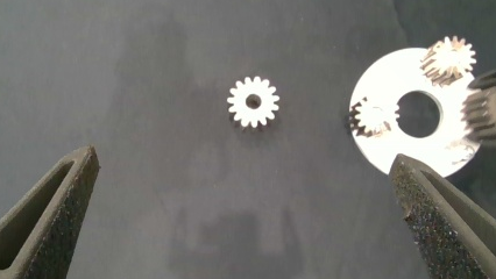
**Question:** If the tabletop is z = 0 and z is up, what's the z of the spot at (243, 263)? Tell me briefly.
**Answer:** Its height is 0.000 m.

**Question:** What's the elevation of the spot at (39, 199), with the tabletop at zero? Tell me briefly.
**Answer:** Its height is 0.297 m.

